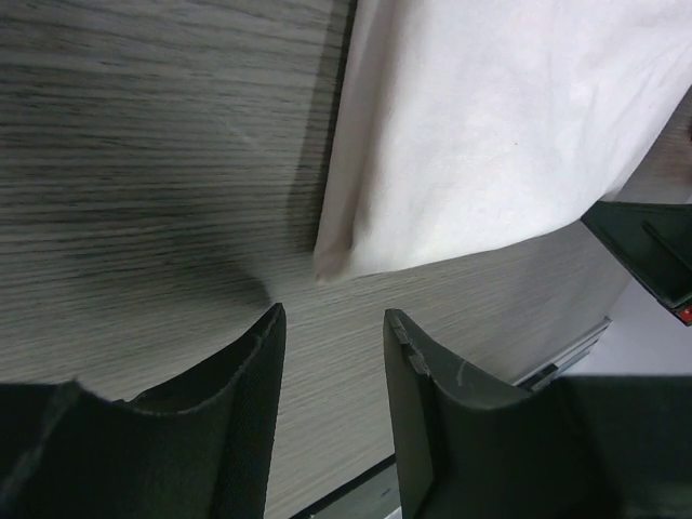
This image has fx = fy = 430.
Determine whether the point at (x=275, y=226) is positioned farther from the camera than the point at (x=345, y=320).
No.
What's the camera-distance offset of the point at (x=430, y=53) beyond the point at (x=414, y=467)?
Approx. 2.4 cm.
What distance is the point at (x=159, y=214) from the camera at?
Approx. 10.7 cm.
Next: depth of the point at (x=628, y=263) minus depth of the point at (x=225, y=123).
Approx. 16.9 cm.
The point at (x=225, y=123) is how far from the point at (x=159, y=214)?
Approx. 2.8 cm.
